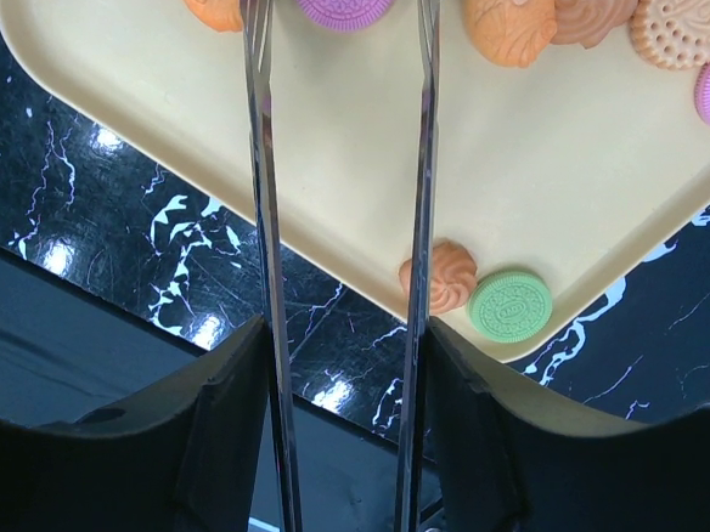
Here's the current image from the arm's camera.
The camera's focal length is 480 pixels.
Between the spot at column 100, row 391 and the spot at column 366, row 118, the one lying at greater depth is the spot at column 100, row 391.
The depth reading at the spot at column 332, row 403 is 0.31 m.
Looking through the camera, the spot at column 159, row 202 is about 0.24 m away.
